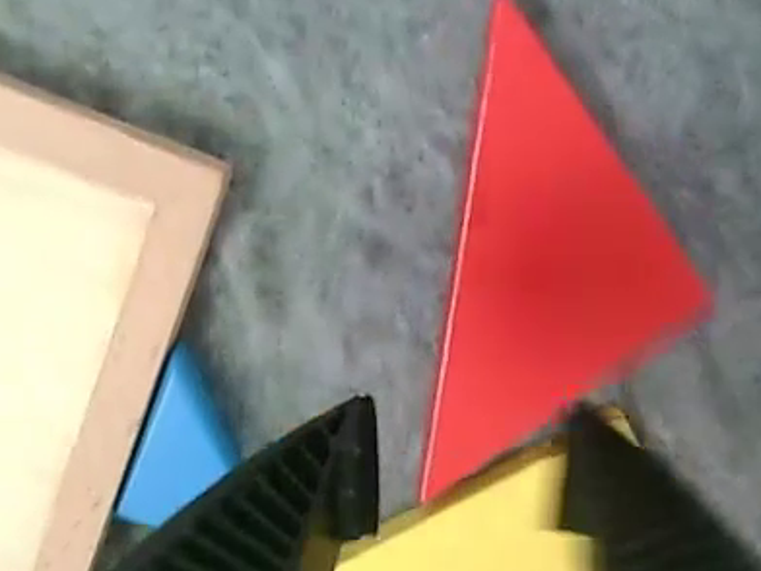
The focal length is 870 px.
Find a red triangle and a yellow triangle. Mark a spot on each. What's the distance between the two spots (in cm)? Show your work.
Red triangle: pixel (554, 255), depth ≈ 16.5 cm
Yellow triangle: pixel (476, 554), depth ≈ 17.7 cm
Difference in the image plane ≈ 6.2 cm
Depth difference = 17.7 - 16.5 = 1.2 cm
Total distance = √(difference in the image plane² + depth difference²) = √(6.2² + 1.2²) = 6.3 cm
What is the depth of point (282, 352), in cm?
17.0
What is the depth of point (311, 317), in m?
0.169
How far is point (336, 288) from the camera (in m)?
0.168
